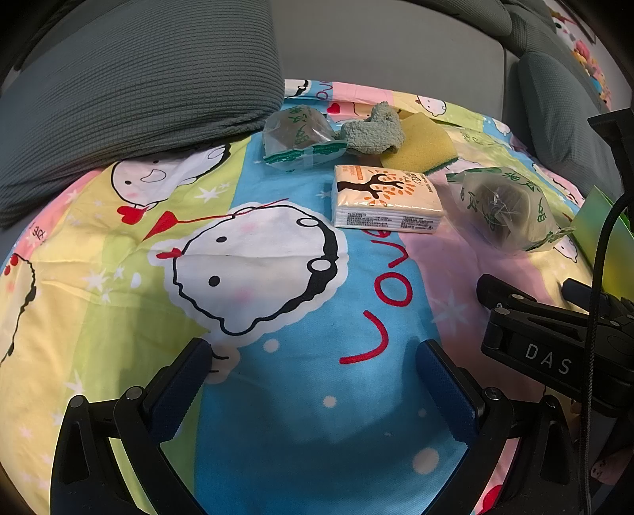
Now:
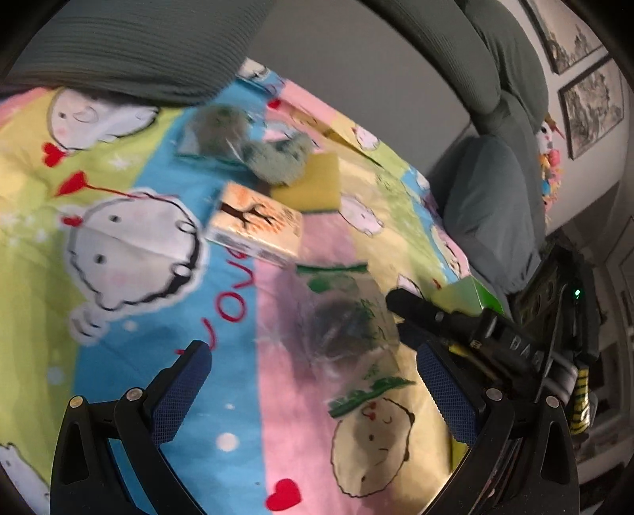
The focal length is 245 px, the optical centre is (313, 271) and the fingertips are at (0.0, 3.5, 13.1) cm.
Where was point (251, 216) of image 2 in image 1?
[376, 185]
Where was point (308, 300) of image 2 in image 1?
[474, 259]
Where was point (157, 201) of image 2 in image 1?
[264, 209]
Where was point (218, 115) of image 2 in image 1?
[289, 114]
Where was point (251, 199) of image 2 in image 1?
[368, 172]
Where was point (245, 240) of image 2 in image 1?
[382, 211]
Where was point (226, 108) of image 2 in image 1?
[293, 108]
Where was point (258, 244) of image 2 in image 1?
[398, 210]
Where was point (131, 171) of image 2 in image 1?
[223, 196]
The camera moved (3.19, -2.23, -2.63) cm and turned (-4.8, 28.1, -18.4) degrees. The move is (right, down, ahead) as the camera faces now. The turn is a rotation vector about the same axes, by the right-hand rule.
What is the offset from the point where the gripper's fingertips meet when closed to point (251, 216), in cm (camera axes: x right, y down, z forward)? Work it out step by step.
In image 1: (376, 185)
Lens distortion: small
Without the rotation = (376, 185) rotated by (4.8, -28.1, 18.4) degrees = (283, 169)
Disparity in y = 169 − 216 = -47 px
Pixels from centre = 169 − 271 = -102 px
Depth = (focal length × move down − pixels from centre × move ahead) / disparity = (245 × (-2.23) − (-102) × (-2.63)) / (-47) = (-546.35 − 268.26) / (-47) = -814.61 / (-47) = 17.3 cm
Right of the camera ≈ -4.6 cm
Down from the camera ≈ -4.1 cm
From the fingertips = (right, down, depth) − fingertips = (-4.6, -4.1, 17.3) − (0.0, 3.5, 13.1) = (-4.6, -7.6, 4.2) cm
Between the fingers? no
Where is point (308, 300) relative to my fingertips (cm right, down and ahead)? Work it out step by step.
In image 1: (474, 259)
Lens distortion: too large to triangulate
Depth by eye ≈ 16.2 cm
Right of the camera = (x − centre x) × depth / focal length = (308 − 313) × 16.2 / 245 = -0.3 cm
Down from the camera = (y − centre y) × depth / focal length = (300 − 271) × 16.2 / 245 = 1.9 cm
From the fingertips = (right, down, depth) − fingertips = (-0.3, 1.9, 16.2) − (0.0, 3.5, 13.1) = (-0.3, -1.6, 3.1) cm
Between the fingers? no
